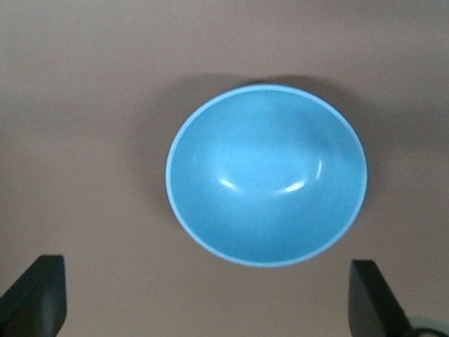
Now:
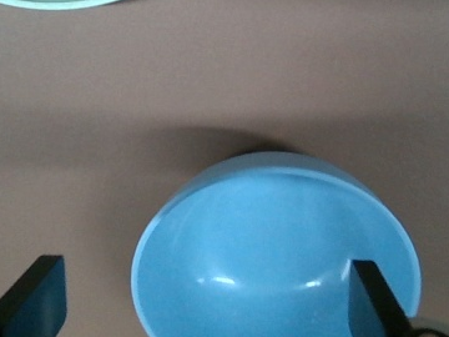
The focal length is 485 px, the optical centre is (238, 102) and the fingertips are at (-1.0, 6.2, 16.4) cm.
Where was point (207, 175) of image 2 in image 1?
[217, 98]
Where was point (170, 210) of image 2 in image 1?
[191, 123]
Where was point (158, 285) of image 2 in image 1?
[184, 181]
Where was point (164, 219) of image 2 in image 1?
[187, 130]
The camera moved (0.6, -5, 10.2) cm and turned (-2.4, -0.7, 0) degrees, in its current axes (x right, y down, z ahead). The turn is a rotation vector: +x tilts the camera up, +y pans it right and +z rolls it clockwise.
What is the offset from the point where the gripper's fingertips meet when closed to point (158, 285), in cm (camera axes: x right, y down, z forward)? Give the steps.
In image 1: (184, 181)
Lens distortion: small
Corrected for the turn = (184, 181) rotated by (2.4, 0.7, 0) degrees = (190, 160)
Shift in y = 160 − 285 = -125 px
Pixels from centre = 160 − 102 = 58 px
Depth = (focal length × move down − pixels from centre × move ahead) ÷ shift = (485 × (-5) − 58 × 10.2) ÷ (-125) = (-2425 − 591.6) ÷ (-125) = -3016.6 ÷ (-125) = 24.1 cm
Right of the camera = (x − centre x) × depth ÷ focal length = (158 − 238) × 24.1 ÷ 485 = -4.0 cm
Down from the camera = (y − centre y) × depth ÷ focal length = (285 − 102) × 24.1 ÷ 485 = 9.1 cm
Offset = (right, down, depth) − fingertips = (-4.0, 9.1, 24.1) − (-1.0, 6.2, 16.4) = (-3.0, 2.9, 7.7) cm
If I closed now, would that point be between the fingertips? no
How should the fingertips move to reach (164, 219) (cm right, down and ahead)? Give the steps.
In image 1: (187, 130)
Lens distortion: small
Corrected for the turn = (187, 130) rotated by (2.4, 0.7, 0) degrees = (193, 110)
Shift in y = 110 − 219 = -109 px
Pixels from centre = 110 − 102 = 8 px
Depth = (focal length × move down − pixels from centre × move ahead) ÷ shift = (485 × (-5) − 8 × 10.2) ÷ (-109) = (-2425 − 81.6) ÷ (-109) = -2506.6 ÷ (-109) = 23.0 cm
Right of the camera = (x − centre x) × depth ÷ focal length = (164 − 238) × 23.0 ÷ 485 = -3.5 cm
Down from the camera = (y − centre y) × depth ÷ focal length = (219 − 102) × 23.0 ÷ 485 = 5.5 cm
Offset = (right, down, depth) − fingertips = (-3.5, 5.5, 23.0) − (-1.0, 6.2, 16.4) = (-2.5, -0.7, 6.6) cm
If I closed now, would that point be between the fingertips? no
